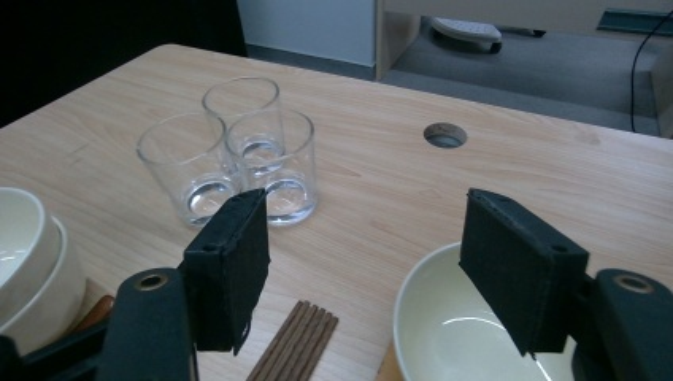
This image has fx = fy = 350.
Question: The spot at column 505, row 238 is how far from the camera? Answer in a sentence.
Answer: Measured from the camera, the spot at column 505, row 238 is 3.2 in away.

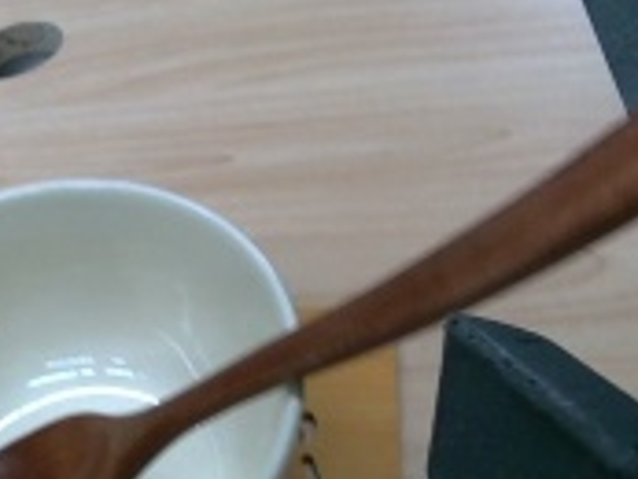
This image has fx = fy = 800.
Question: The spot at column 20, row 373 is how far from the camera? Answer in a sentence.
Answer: Measured from the camera, the spot at column 20, row 373 is 8.2 in away.

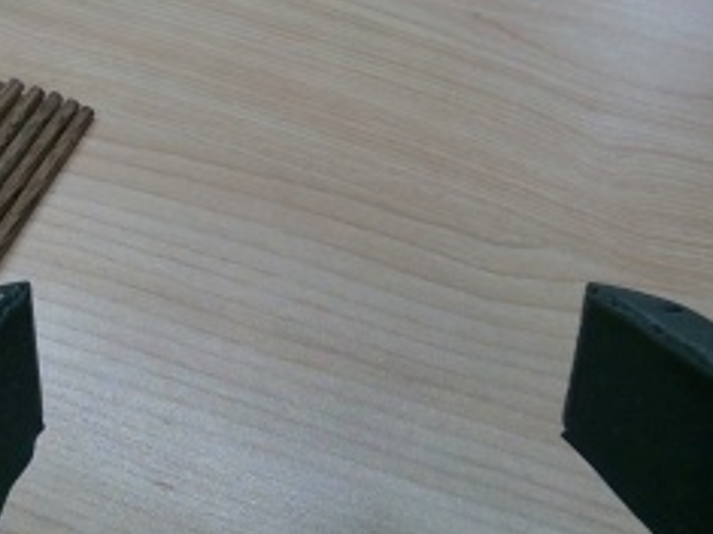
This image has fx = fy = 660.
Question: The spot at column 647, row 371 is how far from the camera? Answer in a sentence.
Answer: Measured from the camera, the spot at column 647, row 371 is 3.5 in away.

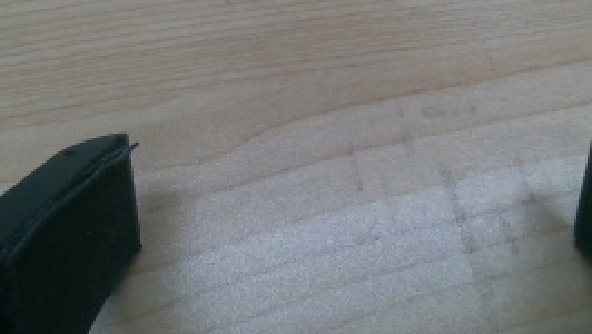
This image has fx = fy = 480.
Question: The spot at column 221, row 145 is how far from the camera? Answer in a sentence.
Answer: Measured from the camera, the spot at column 221, row 145 is 4.3 in away.

